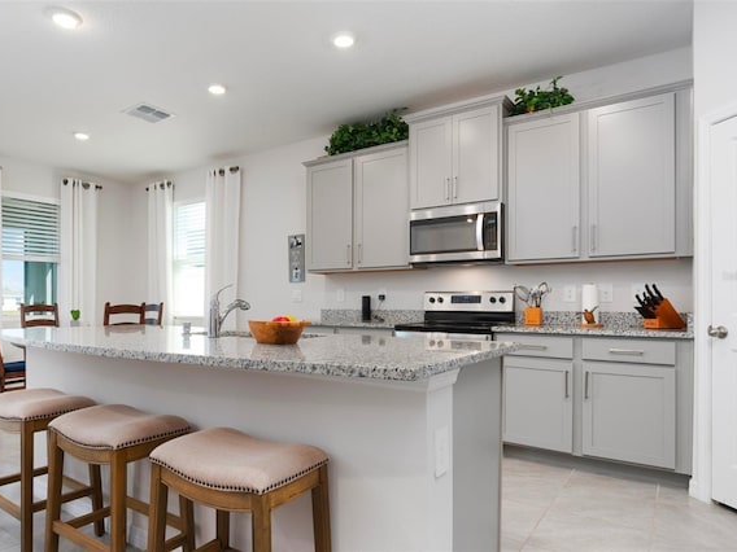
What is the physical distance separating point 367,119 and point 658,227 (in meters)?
2.39

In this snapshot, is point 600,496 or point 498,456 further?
point 600,496

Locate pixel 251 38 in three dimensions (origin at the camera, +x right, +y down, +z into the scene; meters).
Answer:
(-0.70, -1.41, 2.94)

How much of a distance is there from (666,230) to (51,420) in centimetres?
327

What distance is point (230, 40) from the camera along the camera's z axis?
2967 mm

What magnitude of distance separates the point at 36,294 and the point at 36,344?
4408 millimetres

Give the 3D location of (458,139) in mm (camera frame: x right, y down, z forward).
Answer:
(640, -975, 3573)

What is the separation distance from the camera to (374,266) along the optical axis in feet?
13.3

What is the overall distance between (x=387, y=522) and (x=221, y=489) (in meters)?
0.47

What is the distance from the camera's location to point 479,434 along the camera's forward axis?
5.43ft

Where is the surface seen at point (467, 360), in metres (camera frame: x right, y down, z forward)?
(0.27, 0.23, 1.35)

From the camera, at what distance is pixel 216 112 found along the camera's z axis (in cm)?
409

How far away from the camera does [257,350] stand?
157cm

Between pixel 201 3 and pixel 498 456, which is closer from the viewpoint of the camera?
pixel 498 456

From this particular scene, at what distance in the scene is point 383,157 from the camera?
3990 mm

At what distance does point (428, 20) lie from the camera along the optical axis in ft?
9.14

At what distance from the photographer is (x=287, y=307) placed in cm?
498

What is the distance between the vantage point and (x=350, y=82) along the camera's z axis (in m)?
3.54

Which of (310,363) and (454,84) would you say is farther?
(454,84)

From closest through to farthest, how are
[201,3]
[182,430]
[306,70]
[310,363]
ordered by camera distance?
1. [310,363]
2. [182,430]
3. [201,3]
4. [306,70]

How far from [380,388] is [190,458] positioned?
56cm

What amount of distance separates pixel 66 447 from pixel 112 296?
5110mm

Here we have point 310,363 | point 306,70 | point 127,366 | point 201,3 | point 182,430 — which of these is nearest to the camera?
point 310,363
